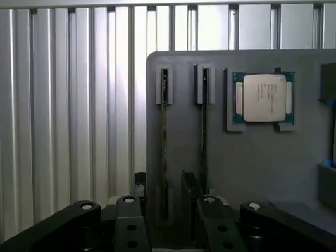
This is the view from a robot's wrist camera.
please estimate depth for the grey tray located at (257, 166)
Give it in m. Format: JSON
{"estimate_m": 0.236}

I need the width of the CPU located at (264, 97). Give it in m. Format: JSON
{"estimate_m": 0.051}

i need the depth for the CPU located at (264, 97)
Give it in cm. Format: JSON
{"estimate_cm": 21.9}

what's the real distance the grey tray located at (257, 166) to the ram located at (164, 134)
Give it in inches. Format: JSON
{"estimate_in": 3.7}

